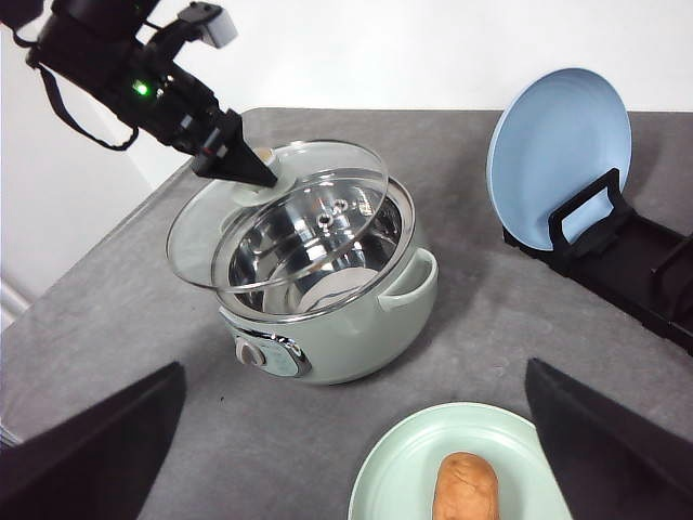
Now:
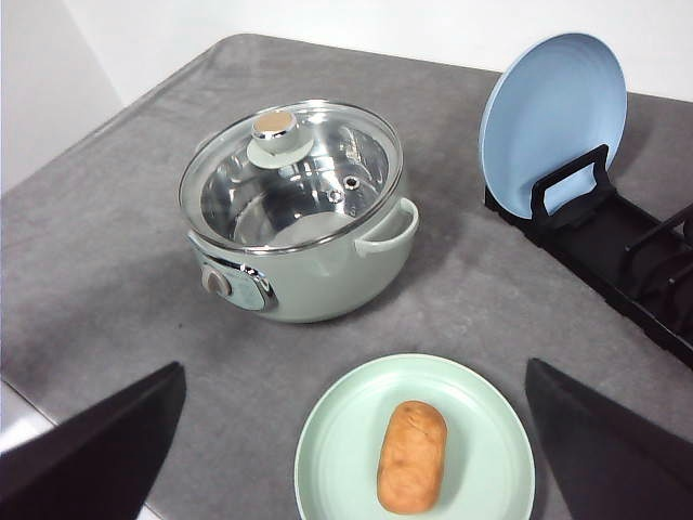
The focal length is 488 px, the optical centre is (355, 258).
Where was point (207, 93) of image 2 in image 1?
hidden
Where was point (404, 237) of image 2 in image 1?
[426, 287]
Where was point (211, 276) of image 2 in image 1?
[244, 348]
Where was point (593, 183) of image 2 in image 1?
[610, 207]
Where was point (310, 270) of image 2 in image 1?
[338, 331]
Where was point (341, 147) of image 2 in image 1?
[354, 206]
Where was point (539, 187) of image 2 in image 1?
[555, 219]
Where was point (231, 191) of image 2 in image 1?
[254, 263]
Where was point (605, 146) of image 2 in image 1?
[616, 170]
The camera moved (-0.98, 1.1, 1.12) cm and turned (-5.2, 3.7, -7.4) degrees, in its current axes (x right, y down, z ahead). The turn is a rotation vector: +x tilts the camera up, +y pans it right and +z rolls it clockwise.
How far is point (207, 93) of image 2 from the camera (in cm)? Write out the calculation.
Match in image 1: hidden, so can't triangulate
Estimated depth ≈ 92.6 cm
